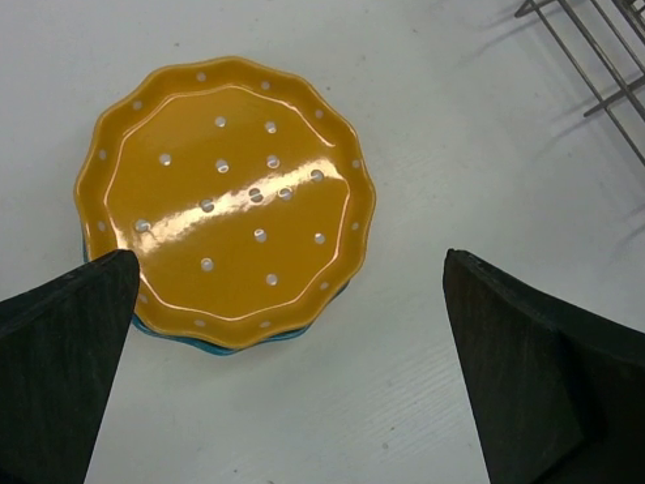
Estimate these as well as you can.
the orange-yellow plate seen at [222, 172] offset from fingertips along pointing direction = 156 millimetres
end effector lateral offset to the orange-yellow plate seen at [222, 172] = 53 millimetres left
